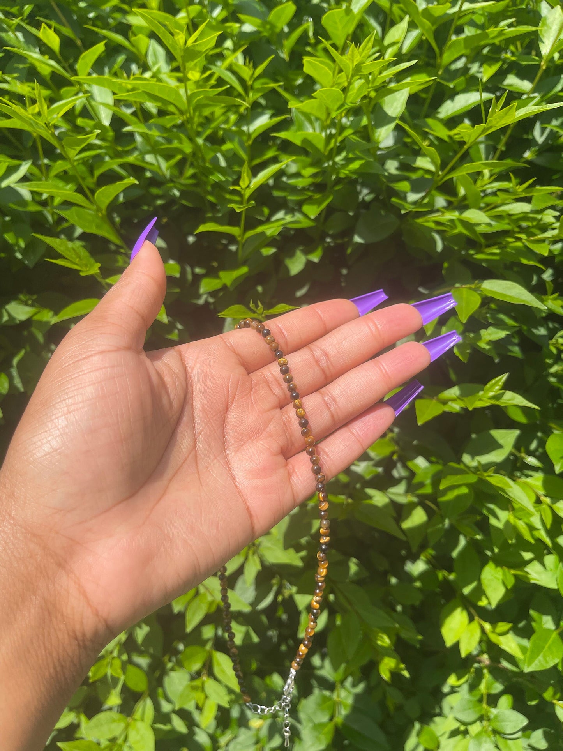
Can you tell how far the silver chain extender located at (x=280, y=707) is from the camera?

11.7 in

Give me the range from the camera to the tiger eye necklace located at (x=320, y=555).

10.6 in

